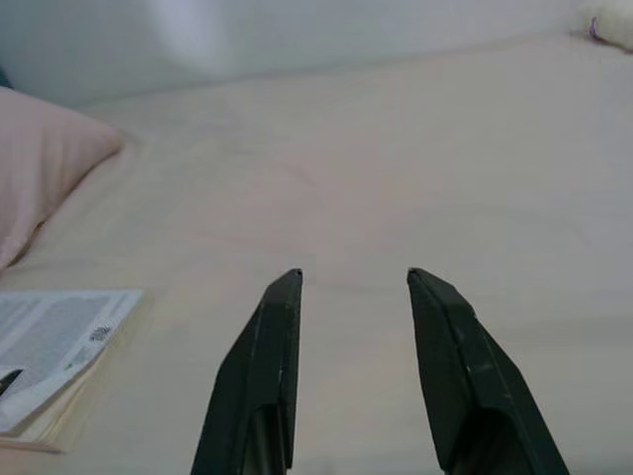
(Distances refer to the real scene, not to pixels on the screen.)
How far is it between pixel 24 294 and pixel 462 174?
492mm

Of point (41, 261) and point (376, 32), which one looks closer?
point (41, 261)

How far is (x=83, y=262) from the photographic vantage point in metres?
0.437

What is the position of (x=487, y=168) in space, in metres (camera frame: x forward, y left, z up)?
(0.467, -0.200, 0.075)

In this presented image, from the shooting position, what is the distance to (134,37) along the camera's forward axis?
0.839 metres

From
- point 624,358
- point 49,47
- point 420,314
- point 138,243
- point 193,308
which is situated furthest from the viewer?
point 49,47

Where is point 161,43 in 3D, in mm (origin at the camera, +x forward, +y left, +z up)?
(847, 329, 403)

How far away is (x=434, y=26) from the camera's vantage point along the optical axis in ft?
2.780

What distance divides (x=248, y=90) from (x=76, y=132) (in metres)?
0.344

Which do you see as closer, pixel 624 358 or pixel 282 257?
pixel 624 358

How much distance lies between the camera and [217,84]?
0.884 m

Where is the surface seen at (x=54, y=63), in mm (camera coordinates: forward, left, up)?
(860, 565, 364)

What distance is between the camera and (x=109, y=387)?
302mm

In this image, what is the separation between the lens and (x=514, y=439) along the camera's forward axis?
0.063 metres

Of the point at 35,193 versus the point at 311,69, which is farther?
the point at 311,69

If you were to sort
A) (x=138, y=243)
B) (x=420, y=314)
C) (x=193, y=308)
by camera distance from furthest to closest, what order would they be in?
(x=138, y=243)
(x=193, y=308)
(x=420, y=314)

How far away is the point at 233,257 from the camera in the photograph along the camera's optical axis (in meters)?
0.401

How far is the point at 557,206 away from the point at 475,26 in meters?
0.624

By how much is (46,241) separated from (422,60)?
2.491 ft

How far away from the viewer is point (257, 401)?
6.6 cm

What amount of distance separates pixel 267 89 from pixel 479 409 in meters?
0.829

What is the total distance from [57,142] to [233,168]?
0.850 ft

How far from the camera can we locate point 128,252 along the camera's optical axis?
0.438 m
